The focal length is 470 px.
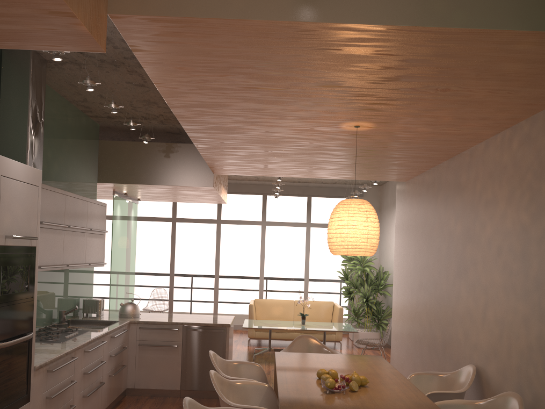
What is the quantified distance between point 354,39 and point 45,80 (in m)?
3.12

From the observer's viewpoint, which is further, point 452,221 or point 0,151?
point 452,221

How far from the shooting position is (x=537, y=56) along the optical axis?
2474 mm

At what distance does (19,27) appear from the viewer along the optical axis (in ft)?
6.45

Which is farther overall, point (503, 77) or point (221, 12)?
point (503, 77)

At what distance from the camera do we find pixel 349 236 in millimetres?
3578

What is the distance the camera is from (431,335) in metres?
5.09

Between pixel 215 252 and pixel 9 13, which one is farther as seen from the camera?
pixel 215 252

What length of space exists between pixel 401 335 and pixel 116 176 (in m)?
4.37

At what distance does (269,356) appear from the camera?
7.93m

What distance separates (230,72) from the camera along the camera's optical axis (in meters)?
2.84

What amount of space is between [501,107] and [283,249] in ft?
25.4

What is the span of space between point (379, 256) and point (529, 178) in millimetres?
7445

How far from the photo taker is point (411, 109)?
11.2 feet

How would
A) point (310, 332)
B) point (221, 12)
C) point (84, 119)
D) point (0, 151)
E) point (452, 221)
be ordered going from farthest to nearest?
point (310, 332) → point (84, 119) → point (452, 221) → point (0, 151) → point (221, 12)

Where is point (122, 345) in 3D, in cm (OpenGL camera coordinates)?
(-171, -160, -525)

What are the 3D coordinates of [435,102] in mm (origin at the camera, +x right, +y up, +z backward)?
(1080, 669, -3224)

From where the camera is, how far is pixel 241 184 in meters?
10.8

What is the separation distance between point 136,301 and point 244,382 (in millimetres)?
7483

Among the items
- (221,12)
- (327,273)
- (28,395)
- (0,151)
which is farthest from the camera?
(327,273)

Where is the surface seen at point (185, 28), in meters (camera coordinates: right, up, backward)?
(-0.41, 0.82, -2.32)

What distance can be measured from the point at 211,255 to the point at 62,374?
23.1 ft

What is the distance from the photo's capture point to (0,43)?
2.13 m
